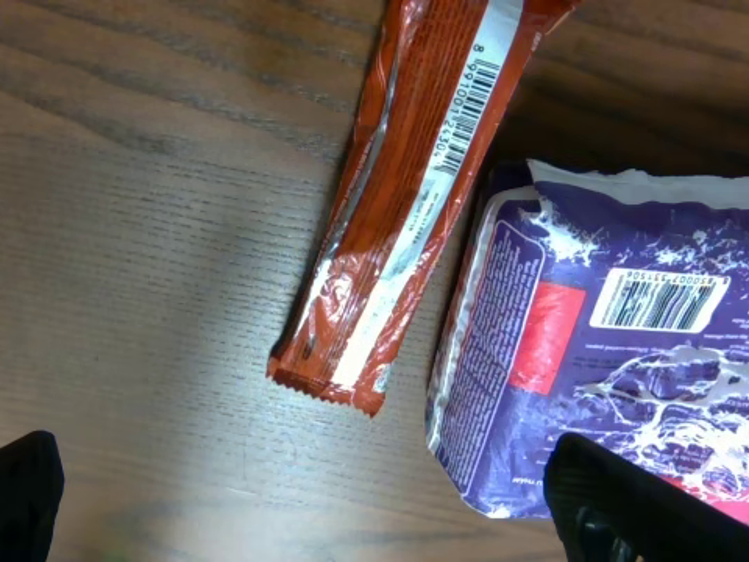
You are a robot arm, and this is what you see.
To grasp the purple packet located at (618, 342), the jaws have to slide right.
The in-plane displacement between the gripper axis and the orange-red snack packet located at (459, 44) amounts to 0.043 metres right and 0.070 metres up.
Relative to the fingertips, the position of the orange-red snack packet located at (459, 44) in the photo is higher.
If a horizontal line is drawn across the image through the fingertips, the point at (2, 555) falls below it.
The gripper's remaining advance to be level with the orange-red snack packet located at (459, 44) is 0.078 metres.
